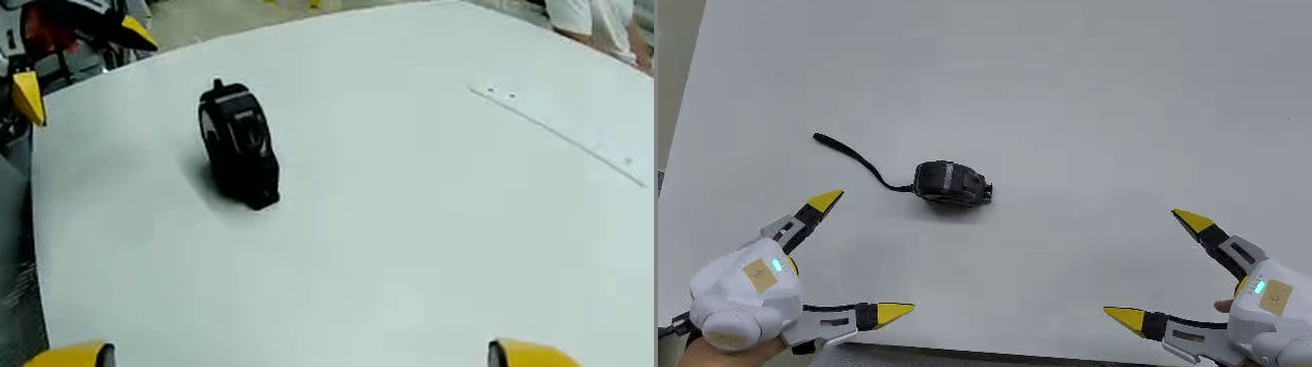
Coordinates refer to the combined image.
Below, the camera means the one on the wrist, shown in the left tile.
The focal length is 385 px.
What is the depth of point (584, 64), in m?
0.657
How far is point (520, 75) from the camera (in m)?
0.572
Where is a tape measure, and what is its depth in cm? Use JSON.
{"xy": [239, 144], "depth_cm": 31.5}
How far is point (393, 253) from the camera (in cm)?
28.4
